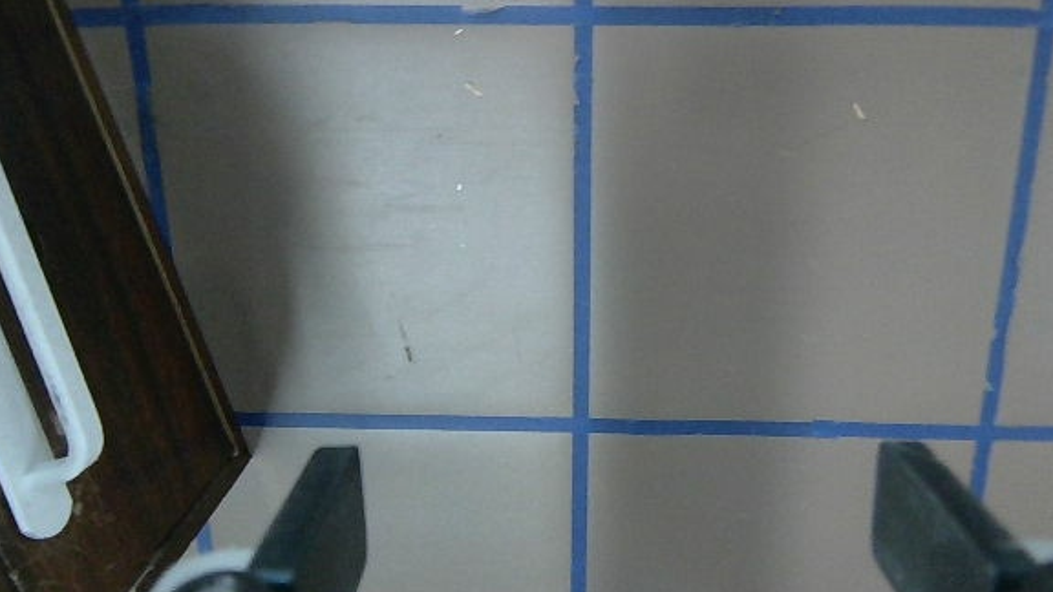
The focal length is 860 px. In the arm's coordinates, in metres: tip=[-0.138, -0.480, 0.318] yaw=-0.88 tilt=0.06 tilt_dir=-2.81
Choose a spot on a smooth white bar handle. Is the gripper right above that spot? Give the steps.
Smooth white bar handle: pixel (35, 479)
Going straight down, the gripper lands at: (602, 176)
Error right in the picture ~ -0.223 m
Error up in the picture ~ -0.087 m
Picture right, in the arm's axes = (cos(yaw), sin(yaw)) = (cos(-0.88), sin(-0.88)) = (0.637, -0.771)
Picture up, in the arm's axes = (-sin(yaw), cos(yaw)) = (0.771, 0.637)
Move = error right * picture right + error up * picture up = -0.223 * (0.637, -0.771) + (-0.087) * (0.771, 0.637) = (-0.209, 0.117) m
Goal = tip + move = (-0.138, -0.480) + (-0.209, 0.117) = (-0.347, -0.363) m
Distance to move = sqrt((-0.209)**2 + 0.117**2) = 0.240 m
Lined up (within 0.02 m)? 0.240 >= 0.02, so no
